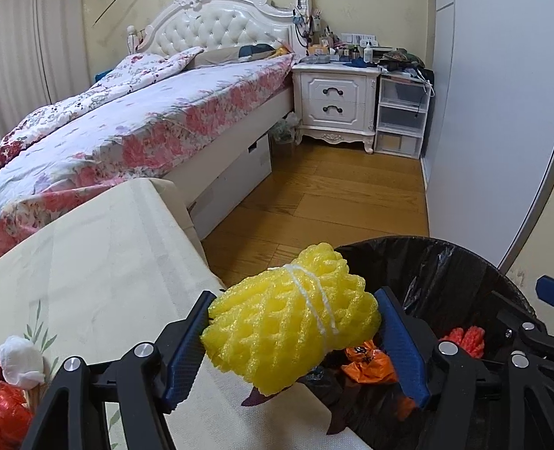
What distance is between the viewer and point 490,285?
0.747 feet

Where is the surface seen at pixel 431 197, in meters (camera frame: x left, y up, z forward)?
(-0.724, 0.130, 1.129)

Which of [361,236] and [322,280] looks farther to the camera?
[361,236]

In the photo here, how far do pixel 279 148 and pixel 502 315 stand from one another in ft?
5.321

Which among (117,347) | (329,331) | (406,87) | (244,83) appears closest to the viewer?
(329,331)

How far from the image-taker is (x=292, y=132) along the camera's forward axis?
5.000ft

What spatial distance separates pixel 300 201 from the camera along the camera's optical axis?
1.307m

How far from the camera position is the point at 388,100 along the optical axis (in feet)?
4.695

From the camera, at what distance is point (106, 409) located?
0.364ft

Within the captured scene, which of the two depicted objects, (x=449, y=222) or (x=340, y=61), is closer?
(x=449, y=222)

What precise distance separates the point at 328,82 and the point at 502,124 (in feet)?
4.025

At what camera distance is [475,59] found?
53.9 cm

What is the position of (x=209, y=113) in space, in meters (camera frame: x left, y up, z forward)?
(0.251, 0.403, 0.911)

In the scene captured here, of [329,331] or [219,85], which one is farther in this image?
[219,85]

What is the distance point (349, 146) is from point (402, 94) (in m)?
0.512

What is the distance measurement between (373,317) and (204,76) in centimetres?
141.1

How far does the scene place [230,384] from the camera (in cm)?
12.7

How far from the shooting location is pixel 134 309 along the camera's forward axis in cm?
16.8

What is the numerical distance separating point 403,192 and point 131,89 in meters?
1.617

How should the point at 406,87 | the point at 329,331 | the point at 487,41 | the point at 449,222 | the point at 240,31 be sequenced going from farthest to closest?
the point at 240,31, the point at 406,87, the point at 449,222, the point at 487,41, the point at 329,331

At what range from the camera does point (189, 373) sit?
0.260 ft

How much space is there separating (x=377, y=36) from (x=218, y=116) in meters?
1.390

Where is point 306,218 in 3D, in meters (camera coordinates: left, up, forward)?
(-0.130, 0.029, 1.208)
